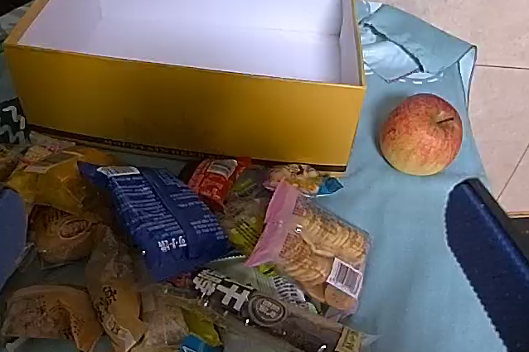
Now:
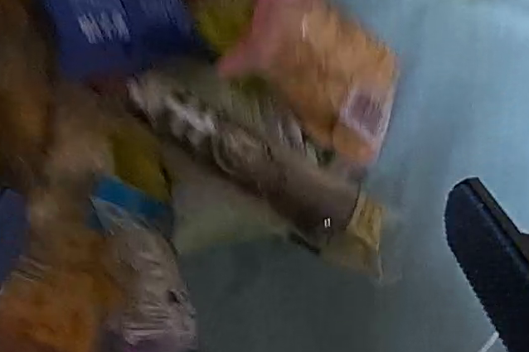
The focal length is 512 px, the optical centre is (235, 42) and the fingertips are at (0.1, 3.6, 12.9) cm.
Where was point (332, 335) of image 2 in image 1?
out of view
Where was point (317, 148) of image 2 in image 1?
[315, 304]
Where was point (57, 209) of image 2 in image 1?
out of view
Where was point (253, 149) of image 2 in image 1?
[274, 309]
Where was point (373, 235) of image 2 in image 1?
[354, 351]
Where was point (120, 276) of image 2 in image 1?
out of view
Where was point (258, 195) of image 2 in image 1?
[280, 337]
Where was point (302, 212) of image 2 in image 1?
[309, 343]
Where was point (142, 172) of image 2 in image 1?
[204, 330]
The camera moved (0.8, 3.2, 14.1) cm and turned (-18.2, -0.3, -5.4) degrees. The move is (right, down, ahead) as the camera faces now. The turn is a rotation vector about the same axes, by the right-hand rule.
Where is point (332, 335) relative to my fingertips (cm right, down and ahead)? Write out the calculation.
Same point in image 1: out of view, so can't triangulate
Depth by eye ≈ 20.8 cm
Right of the camera ≈ 4.6 cm
Down from the camera ≈ 13.8 cm
Offset = (right, down, depth) - fingertips = (4.6, 13.8, 20.8) - (0.1, 3.6, 12.9) = (4.5, 10.2, 7.9) cm
If I closed now, would that point be between the fingertips? no
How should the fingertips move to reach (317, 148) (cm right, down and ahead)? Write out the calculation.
Same point in image 1: (315, 304)
Lens distortion: too large to triangulate
Depth by eye ≈ 25.4 cm
Right of the camera = (x - centre x) · depth / focal length = (317 - 235) · 25.4 / 512 = 4.1 cm
Down from the camera = (y - centre y) · depth / focal length = (148 - 42) · 25.4 / 512 = 5.3 cm
Offset = (right, down, depth) - fingertips = (4.1, 5.3, 25.4) - (0.1, 3.6, 12.9) = (4.0, 1.7, 12.5) cm
If I closed now, would that point be between the fingertips? no
